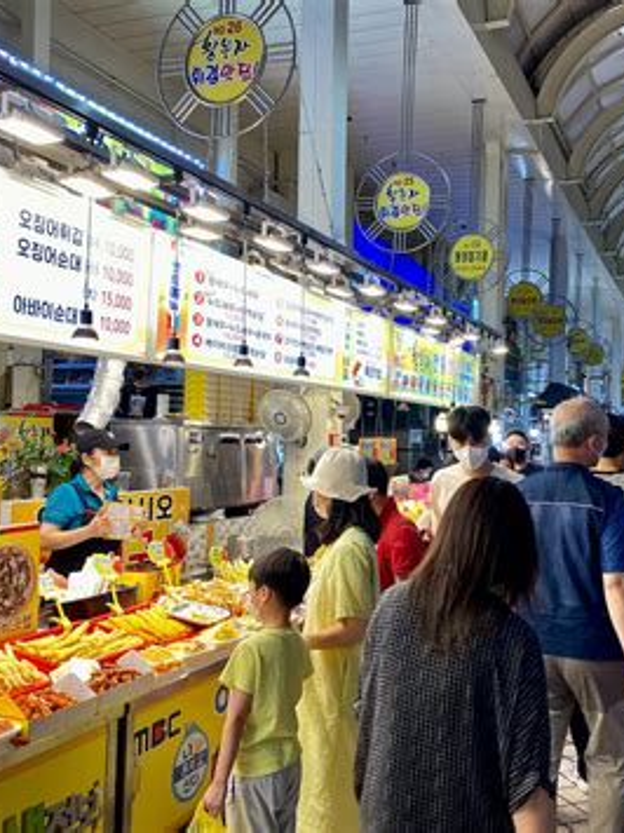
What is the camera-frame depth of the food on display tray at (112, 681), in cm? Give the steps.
Edges: (92, 689), (136, 671)
Actual size parallel to the image plane ≈ 17.4 cm
Size in pixels = √((136 − 92)² + (689 − 671)²) = 48 px
Focal length ≈ 840 px
Distance = focal length × actual size / size in pixels = 840 × 17.4 / 48 = 304.5 cm
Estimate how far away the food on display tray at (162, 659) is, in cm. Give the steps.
Edges: (145, 661), (188, 653)
Actual size parallel to the image plane ≈ 17.8 cm
Size in pixels = √((188 − 145)² + (661 − 653)²) = 44 px
Distance = focal length × actual size / size in pixels = 840 × 17.8 / 44 = 339.8 cm
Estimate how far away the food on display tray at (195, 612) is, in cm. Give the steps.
Edges: (169, 607), (226, 619)
Actual size parallel to the image plane ≈ 28.4 cm
Size in pixels = √((226 − 169)² + (619 − 607)²) = 58 px
Distance = focal length × actual size / size in pixels = 840 × 28.4 / 58 = 411.3 cm
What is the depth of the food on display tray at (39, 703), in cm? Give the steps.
Edges: (11, 697), (74, 701)
Actual size parallel to the image plane ≈ 20.4 cm
Size in pixels = √((74 − 11)² + (701 − 697)²) = 63 px
Distance = focal length × actual size / size in pixels = 840 × 20.4 / 63 = 272.0 cm
